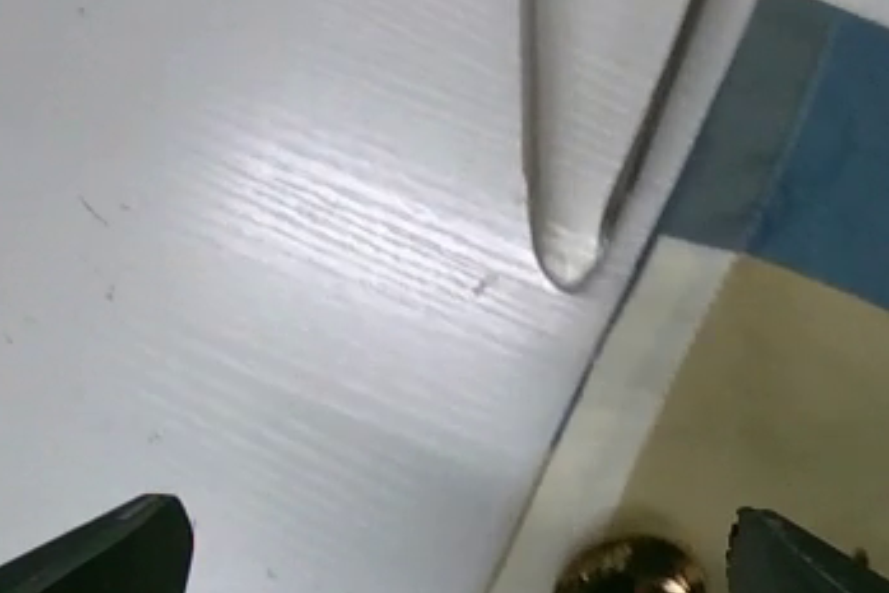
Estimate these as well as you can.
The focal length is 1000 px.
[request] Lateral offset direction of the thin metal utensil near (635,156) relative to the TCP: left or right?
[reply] Right
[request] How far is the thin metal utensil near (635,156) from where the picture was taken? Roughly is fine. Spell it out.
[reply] Two hundred sixty-nine millimetres
